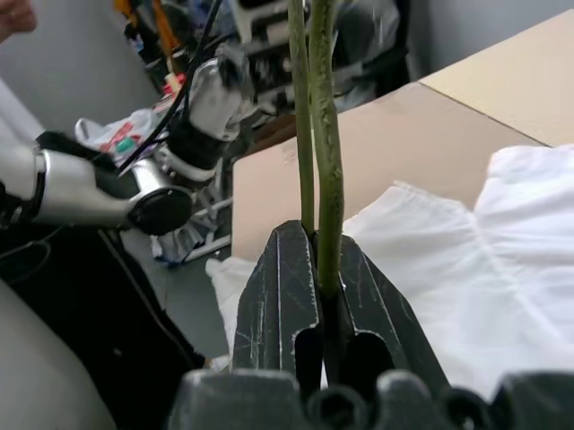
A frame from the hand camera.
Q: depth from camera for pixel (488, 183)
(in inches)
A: 13.7
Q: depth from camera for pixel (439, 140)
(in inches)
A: 18.5
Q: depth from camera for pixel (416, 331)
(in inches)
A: 2.4
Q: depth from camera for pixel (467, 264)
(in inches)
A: 11.3
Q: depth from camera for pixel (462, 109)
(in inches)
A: 19.9
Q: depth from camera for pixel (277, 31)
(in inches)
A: 9.8
